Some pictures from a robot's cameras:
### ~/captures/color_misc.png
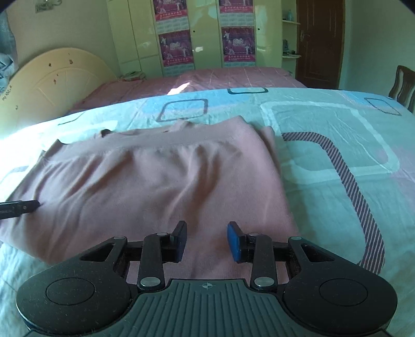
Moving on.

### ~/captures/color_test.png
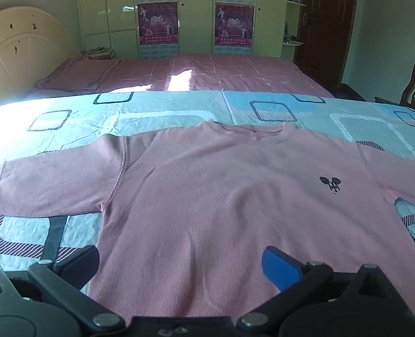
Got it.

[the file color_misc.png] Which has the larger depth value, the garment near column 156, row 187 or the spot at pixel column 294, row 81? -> the spot at pixel column 294, row 81
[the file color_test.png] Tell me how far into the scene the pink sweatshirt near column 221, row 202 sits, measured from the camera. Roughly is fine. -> 0.36 m
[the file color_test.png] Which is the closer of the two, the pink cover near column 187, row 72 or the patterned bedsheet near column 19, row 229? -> the patterned bedsheet
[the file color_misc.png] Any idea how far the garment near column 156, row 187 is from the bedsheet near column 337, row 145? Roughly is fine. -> 0.29 m
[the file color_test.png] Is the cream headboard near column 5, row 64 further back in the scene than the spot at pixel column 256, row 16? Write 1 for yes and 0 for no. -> 0
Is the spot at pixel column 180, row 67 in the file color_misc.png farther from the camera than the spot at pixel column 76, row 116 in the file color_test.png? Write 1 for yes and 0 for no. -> 1
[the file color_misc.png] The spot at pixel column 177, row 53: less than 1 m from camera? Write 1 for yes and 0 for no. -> 0
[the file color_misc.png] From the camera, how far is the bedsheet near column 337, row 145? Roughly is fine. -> 0.27 m
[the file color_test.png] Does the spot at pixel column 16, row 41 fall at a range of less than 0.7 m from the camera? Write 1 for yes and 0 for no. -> 0
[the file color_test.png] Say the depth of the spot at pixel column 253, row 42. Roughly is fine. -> 2.40 m
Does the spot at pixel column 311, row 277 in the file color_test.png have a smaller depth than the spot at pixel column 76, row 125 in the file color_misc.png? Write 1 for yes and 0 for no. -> 1
